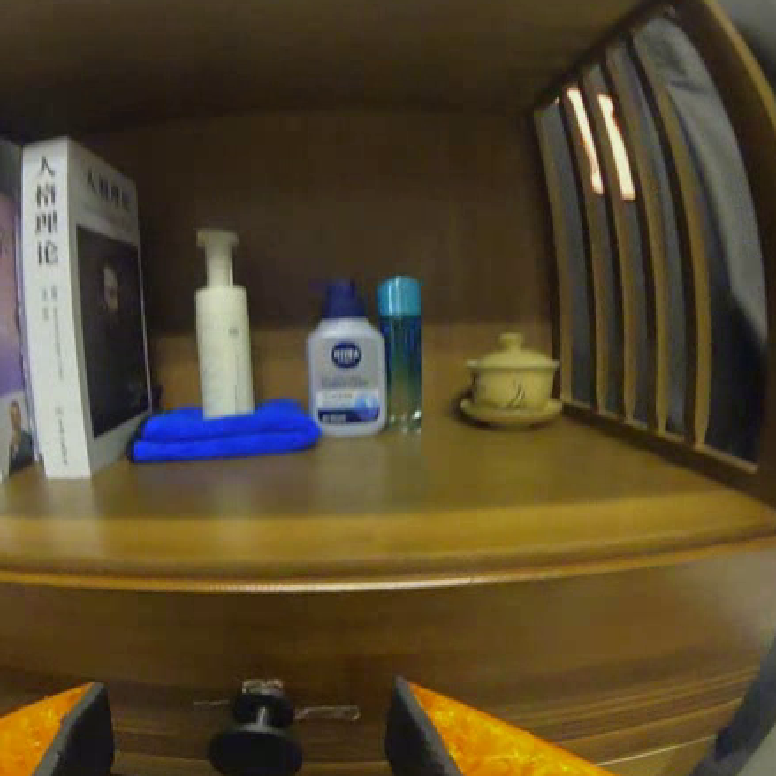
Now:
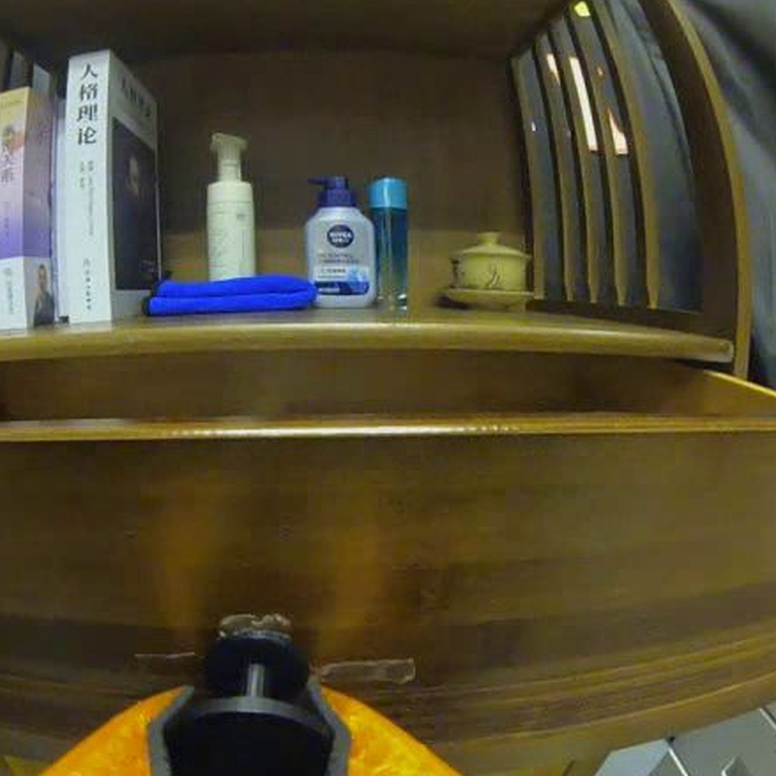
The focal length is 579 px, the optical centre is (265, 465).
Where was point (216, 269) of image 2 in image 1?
[209, 397]
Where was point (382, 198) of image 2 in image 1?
[392, 304]
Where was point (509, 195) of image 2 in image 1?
[535, 279]
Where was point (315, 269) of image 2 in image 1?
[318, 395]
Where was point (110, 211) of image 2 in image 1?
[81, 344]
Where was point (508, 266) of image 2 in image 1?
[533, 380]
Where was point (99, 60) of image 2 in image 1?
[57, 152]
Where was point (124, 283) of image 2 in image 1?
[106, 422]
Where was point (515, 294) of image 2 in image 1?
[541, 411]
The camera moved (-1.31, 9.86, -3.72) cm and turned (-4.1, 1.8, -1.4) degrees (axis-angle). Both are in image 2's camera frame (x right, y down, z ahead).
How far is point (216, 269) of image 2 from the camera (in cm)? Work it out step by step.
Same point in image 1: (209, 397)
Lens distortion: too large to triangulate
Estimated depth: about 48.1 cm
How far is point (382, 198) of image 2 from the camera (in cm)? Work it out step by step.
Same point in image 1: (392, 304)
Lens distortion: too large to triangulate
Estimated depth: about 45.6 cm
